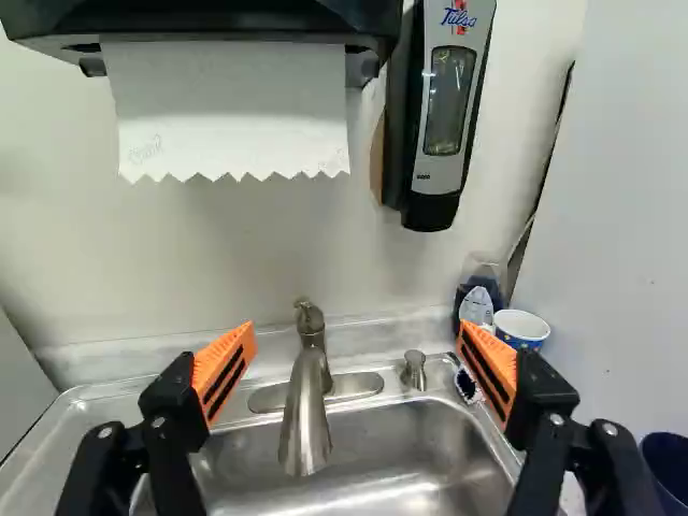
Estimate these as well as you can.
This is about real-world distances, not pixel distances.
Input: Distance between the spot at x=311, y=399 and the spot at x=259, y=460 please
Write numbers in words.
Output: Three hundred thirteen millimetres
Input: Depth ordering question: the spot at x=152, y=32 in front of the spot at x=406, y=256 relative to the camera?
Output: Yep
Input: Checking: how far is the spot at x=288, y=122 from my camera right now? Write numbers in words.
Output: Two hundred twenty-eight millimetres
